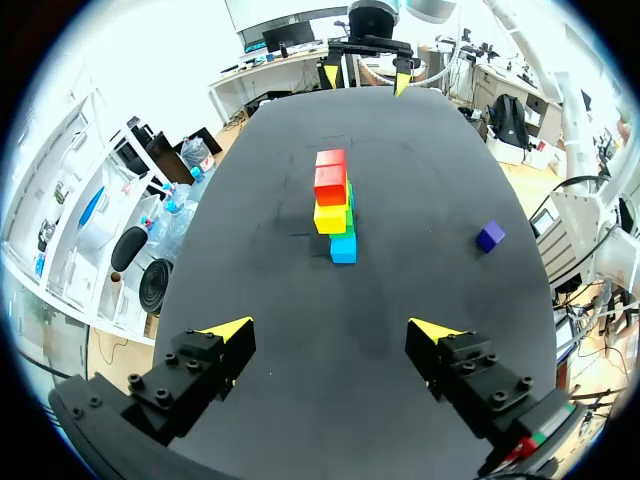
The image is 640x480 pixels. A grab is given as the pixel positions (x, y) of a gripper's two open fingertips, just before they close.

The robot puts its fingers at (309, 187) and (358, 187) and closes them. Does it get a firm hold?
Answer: Yes

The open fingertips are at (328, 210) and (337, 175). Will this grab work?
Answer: No

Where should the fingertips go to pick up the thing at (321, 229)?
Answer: [[311, 193], [356, 191]]

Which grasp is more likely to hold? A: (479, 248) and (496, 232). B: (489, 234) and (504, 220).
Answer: A

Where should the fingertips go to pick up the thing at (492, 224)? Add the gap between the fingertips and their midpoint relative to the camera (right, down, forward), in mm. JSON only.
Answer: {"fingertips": [[475, 224], [501, 256]], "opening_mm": 66, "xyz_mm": [241, -7, 252]}

